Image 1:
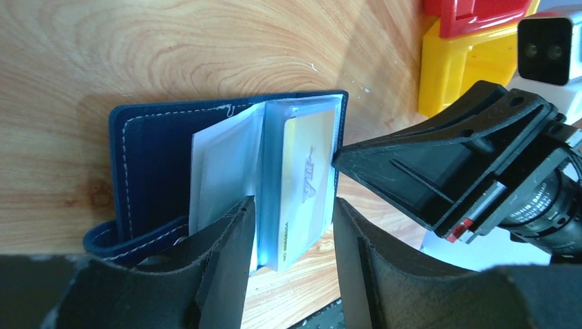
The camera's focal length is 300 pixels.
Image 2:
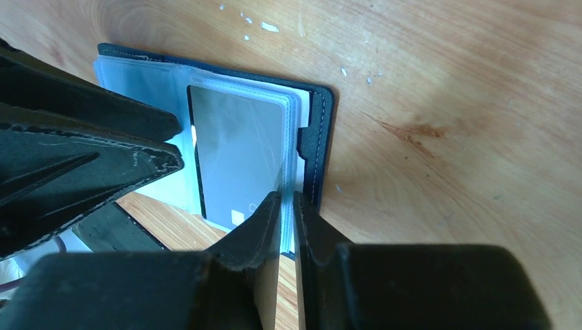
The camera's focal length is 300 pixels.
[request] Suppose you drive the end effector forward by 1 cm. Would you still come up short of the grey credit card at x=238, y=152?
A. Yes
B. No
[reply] A. Yes
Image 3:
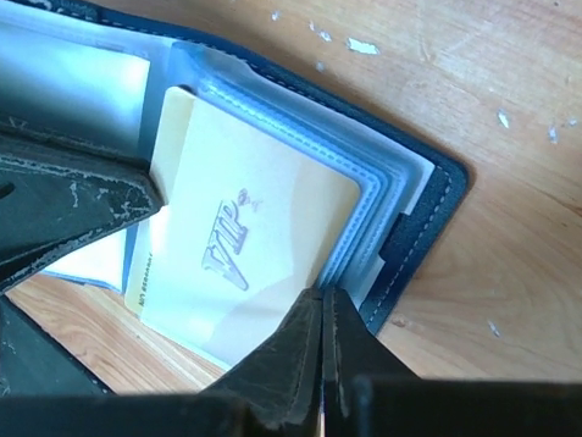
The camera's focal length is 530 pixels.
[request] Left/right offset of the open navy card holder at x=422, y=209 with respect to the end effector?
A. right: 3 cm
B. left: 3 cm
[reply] A. right: 3 cm
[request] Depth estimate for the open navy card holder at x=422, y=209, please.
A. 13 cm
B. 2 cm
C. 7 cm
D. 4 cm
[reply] A. 13 cm
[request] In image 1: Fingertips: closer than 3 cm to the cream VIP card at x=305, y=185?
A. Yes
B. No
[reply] A. Yes
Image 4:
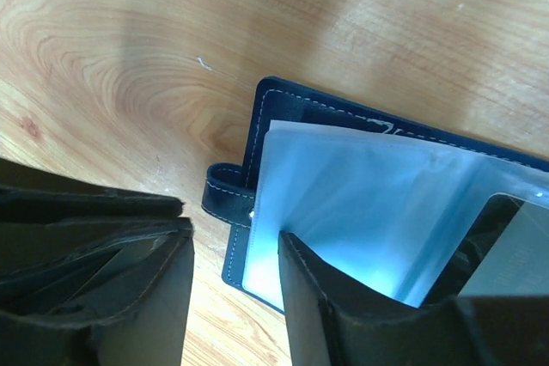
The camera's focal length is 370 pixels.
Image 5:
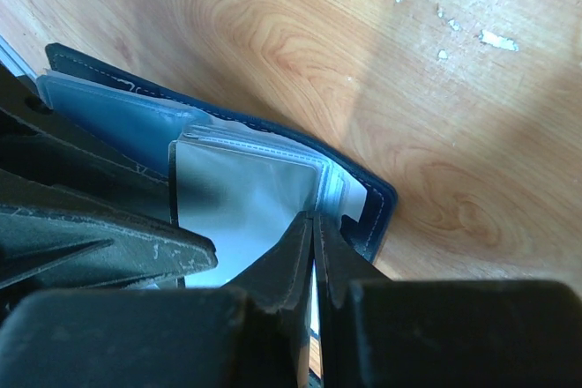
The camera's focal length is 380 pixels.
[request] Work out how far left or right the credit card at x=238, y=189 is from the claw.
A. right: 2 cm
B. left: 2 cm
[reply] B. left: 2 cm
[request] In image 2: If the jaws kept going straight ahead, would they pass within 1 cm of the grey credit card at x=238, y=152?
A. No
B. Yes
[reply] A. No
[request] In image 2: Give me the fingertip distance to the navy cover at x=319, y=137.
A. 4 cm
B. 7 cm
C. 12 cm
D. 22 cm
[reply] A. 4 cm
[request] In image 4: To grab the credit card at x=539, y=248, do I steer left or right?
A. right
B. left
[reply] A. right
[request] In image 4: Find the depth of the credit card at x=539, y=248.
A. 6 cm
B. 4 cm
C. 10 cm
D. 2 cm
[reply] C. 10 cm
